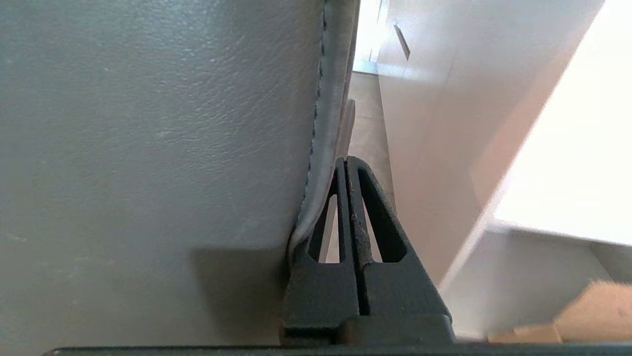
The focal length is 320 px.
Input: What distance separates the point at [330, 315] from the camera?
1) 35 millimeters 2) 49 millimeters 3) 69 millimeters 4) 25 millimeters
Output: 3) 69 millimeters
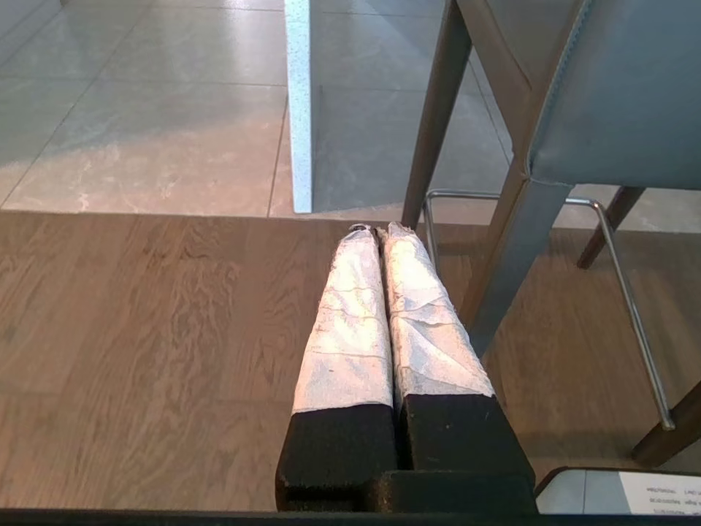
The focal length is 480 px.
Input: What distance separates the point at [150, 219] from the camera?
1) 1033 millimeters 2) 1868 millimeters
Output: 1) 1033 millimeters
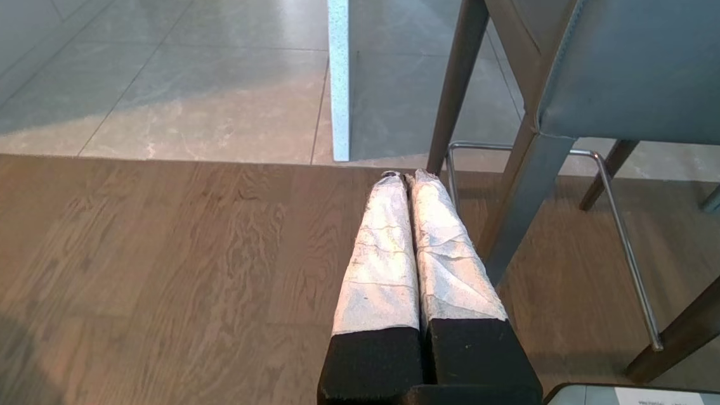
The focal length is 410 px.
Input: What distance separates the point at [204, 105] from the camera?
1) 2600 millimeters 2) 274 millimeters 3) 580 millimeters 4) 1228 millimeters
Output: 4) 1228 millimeters
